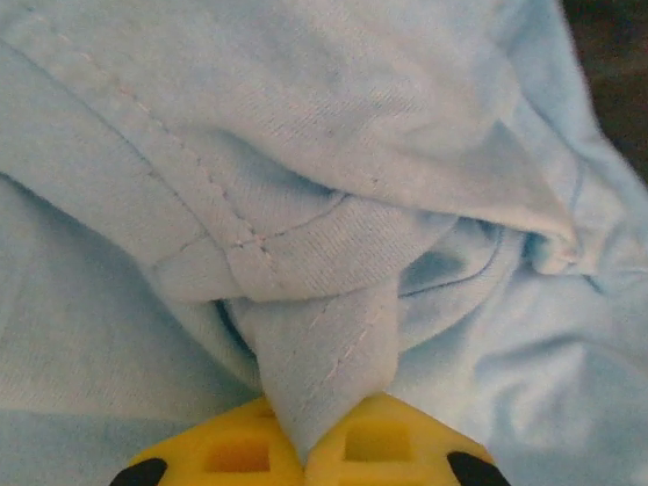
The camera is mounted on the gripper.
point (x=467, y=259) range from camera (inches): 3.8
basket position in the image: Basket not found.
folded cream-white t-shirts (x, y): No folded cream-white t-shirts visible.
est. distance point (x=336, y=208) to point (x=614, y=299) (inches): 3.8
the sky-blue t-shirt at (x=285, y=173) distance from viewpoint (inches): 3.0
